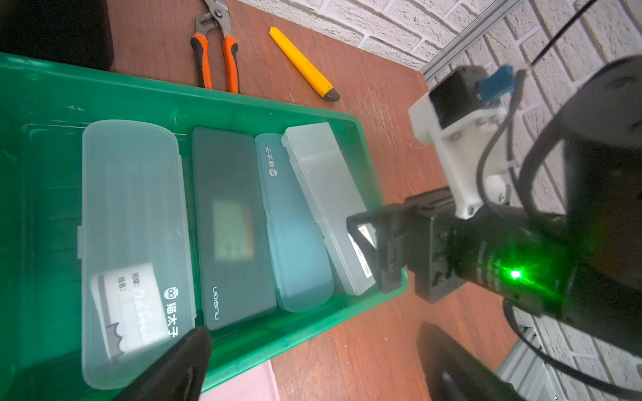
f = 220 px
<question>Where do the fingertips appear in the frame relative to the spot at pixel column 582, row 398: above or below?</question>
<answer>The fingertips appear above the spot at pixel column 582, row 398 in the frame.</answer>
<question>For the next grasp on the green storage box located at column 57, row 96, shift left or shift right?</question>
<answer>left</answer>
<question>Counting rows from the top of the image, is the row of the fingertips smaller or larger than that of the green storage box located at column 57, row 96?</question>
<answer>The row number is larger for the fingertips.</answer>
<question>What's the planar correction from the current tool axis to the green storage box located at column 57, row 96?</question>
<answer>The sideways and vertical offset from the gripper's axis to the green storage box located at column 57, row 96 is 21.0 centimeters left and 8.1 centimeters up.</answer>
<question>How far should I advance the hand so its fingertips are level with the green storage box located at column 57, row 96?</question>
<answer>The green storage box located at column 57, row 96 is 13.8 centimeters ahead.</answer>
